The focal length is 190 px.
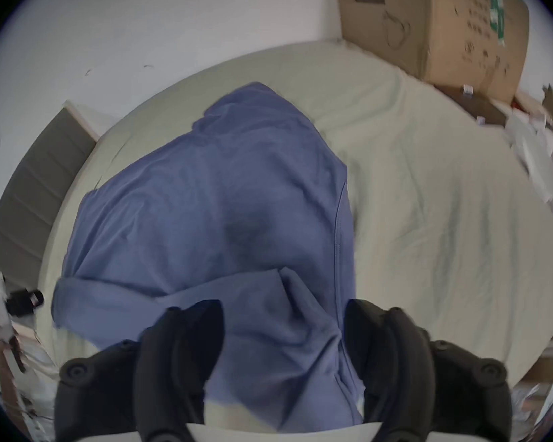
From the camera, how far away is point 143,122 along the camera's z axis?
19.68 inches

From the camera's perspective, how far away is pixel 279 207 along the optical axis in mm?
206

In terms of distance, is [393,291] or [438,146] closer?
[393,291]

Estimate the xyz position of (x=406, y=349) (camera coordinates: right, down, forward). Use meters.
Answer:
(0.047, 0.047, 0.048)

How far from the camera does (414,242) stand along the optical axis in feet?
0.51

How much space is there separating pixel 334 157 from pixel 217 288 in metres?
0.20

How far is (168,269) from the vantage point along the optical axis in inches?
7.95

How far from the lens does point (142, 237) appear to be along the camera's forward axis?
0.778 feet

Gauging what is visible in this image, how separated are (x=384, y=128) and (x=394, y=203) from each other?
13.2cm

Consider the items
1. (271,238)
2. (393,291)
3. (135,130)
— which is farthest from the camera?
(135,130)

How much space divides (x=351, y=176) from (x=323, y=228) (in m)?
0.07

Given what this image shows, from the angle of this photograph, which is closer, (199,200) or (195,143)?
(199,200)

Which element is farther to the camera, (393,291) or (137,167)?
(137,167)

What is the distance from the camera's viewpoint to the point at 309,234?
184 millimetres

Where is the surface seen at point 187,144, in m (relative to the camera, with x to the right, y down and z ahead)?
(-0.169, -0.146, 0.320)

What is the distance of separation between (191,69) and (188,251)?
939mm

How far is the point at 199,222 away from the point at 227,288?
91 millimetres

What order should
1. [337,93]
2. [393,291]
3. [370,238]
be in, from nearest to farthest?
[393,291] → [370,238] → [337,93]

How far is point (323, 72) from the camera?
0.36 meters

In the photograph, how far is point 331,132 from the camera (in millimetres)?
244

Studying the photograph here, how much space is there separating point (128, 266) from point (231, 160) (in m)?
0.22

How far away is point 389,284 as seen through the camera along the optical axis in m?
0.14

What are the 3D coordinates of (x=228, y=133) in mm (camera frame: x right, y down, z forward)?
(-81, -146, 292)
